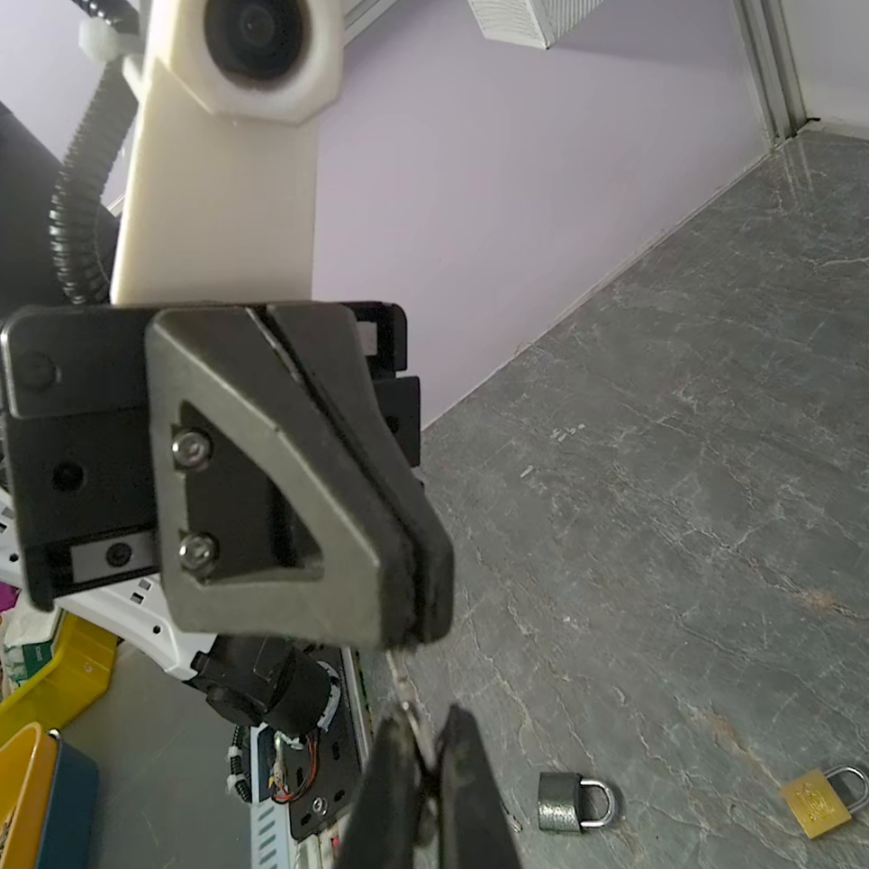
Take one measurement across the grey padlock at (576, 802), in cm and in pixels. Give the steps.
Actual size ≈ 5.1 cm
Edges: (538, 801), (619, 805)
Apparent size = √((619 − 538)² + (805 − 801)²) = 81 px
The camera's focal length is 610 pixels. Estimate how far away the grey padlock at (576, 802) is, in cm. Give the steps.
Distance = focal length × actual size ÷ apparent size = 610 × 5.1 ÷ 81 = 38.4 cm
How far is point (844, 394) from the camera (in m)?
0.471
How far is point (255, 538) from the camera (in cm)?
13.2
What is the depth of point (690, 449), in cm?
51.9
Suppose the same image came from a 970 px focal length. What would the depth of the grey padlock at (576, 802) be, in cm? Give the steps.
Distance = focal length × actual size ÷ apparent size = 970 × 5.1 ÷ 81 = 61.1 cm
